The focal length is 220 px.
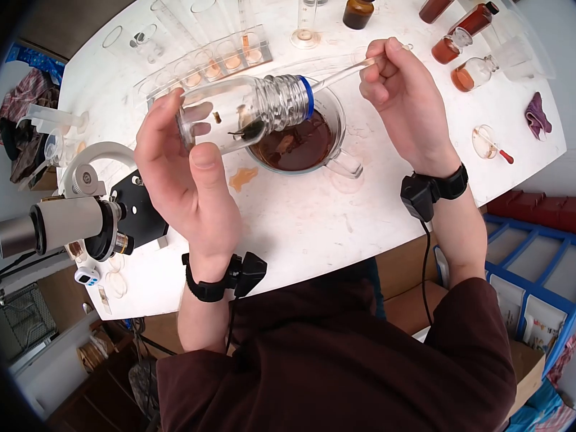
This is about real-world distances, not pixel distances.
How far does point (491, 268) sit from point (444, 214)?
2.593 ft

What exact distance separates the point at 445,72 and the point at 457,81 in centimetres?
3.0

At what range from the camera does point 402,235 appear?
0.32 meters

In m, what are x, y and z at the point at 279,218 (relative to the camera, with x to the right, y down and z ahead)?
(-0.013, 0.003, 0.320)

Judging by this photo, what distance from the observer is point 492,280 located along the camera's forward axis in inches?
23.00

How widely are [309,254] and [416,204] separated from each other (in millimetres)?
171

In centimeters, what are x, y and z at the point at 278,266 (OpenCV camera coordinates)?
(-1.6, 7.7, 33.1)

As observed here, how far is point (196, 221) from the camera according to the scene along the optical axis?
0.543 feet

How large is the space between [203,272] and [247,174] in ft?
0.51

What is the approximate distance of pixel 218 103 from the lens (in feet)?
0.54

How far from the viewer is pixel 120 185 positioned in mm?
236

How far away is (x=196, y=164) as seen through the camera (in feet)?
0.42

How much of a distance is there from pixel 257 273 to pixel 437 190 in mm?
240

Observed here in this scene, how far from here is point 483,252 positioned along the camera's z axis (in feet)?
0.83

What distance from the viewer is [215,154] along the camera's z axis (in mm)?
130

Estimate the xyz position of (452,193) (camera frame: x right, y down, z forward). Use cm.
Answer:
(19.2, -2.6, 20.7)

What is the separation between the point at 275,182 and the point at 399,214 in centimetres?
19.8

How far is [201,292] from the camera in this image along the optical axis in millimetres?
230
